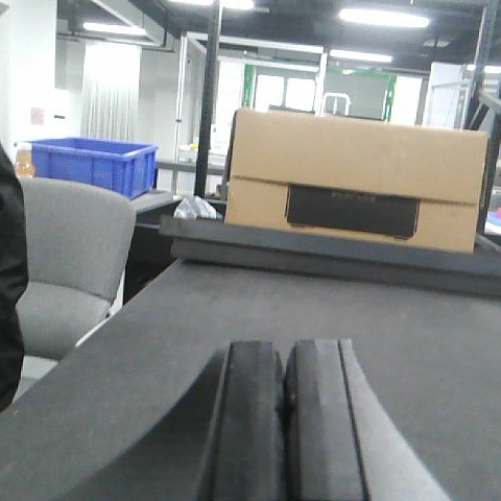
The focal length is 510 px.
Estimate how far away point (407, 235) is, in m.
0.989
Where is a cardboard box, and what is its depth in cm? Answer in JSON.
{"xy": [336, 176], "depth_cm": 96.2}
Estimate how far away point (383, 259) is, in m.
0.997
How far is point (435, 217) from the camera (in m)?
0.995
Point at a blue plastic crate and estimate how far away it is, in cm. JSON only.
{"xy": [123, 167], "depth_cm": 144.7}
